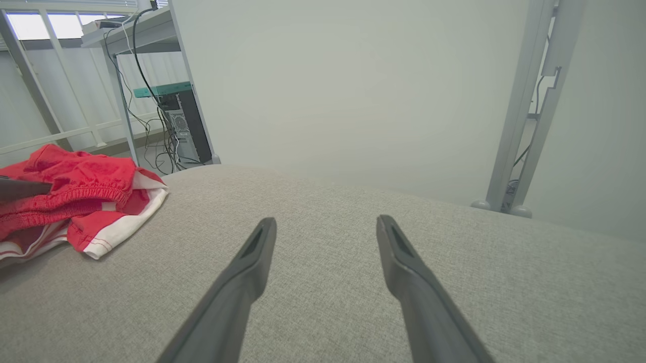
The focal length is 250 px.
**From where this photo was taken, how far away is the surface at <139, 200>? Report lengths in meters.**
I'd say 0.314m.

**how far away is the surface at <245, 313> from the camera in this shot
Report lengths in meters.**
About 0.075m from the camera.

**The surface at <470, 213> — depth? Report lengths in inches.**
Depth: 10.7in.

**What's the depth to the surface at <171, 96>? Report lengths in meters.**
Its depth is about 1.324m.

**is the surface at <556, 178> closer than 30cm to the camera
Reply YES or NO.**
NO

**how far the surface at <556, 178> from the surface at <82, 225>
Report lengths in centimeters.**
Straight line: 71.2cm.

